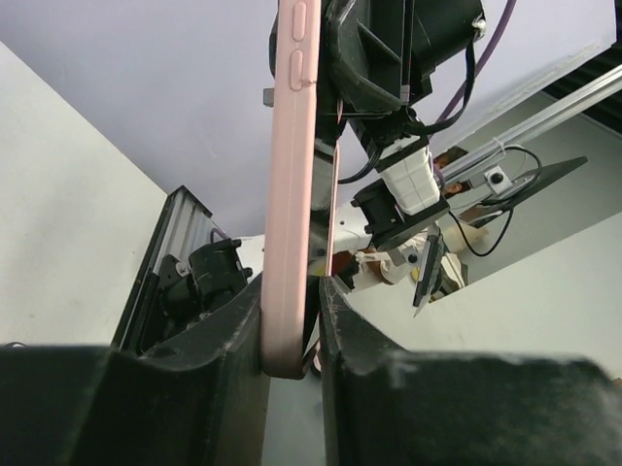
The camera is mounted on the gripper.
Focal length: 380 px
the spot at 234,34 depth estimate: 0.65 metres.
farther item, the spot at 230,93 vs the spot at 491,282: The spot at 491,282.
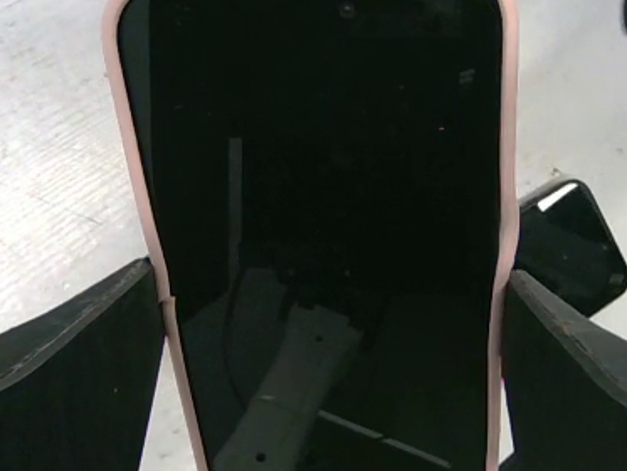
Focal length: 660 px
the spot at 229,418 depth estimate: 0.16 metres.
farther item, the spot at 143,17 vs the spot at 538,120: The spot at 538,120.
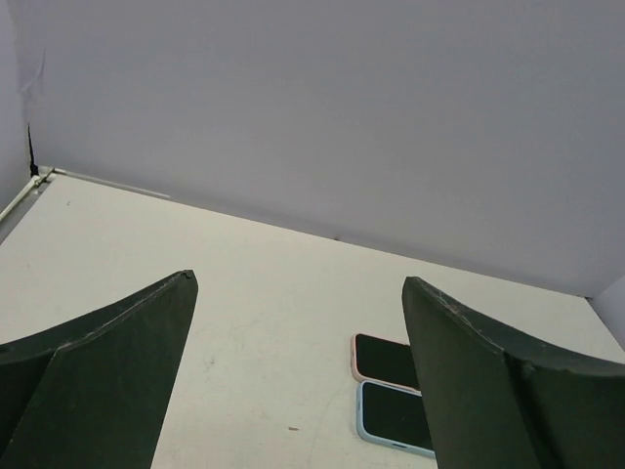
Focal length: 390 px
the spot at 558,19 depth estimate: 0.51 metres.
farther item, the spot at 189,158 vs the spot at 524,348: The spot at 189,158.
